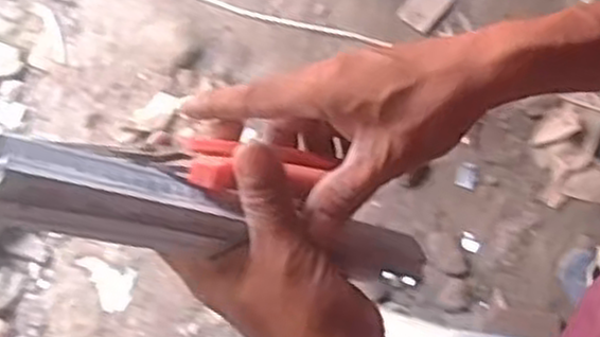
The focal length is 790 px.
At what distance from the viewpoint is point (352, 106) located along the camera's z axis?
0.376 m

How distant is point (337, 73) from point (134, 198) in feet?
0.365

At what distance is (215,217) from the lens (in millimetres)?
377

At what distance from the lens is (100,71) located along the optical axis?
5.150ft

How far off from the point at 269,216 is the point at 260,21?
1.200 meters

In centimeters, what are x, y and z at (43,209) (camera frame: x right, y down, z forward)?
(-10.6, 1.7, 34.7)

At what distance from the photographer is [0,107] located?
1.593 meters

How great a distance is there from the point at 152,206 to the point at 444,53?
0.505 ft

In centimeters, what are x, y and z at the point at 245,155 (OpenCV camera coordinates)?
(-2.4, -0.6, 37.0)

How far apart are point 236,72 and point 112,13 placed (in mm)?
277

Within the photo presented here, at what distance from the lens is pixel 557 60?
14.76 inches

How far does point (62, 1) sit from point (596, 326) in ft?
4.482

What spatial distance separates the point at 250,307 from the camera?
1.259 ft

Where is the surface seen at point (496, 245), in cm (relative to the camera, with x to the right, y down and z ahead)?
(36.3, 14.1, 141.9)

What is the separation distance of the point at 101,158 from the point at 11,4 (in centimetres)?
139.9

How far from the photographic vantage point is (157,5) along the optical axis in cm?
157.2

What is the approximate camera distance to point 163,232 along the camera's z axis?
1.238 ft

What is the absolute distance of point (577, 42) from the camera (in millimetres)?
368
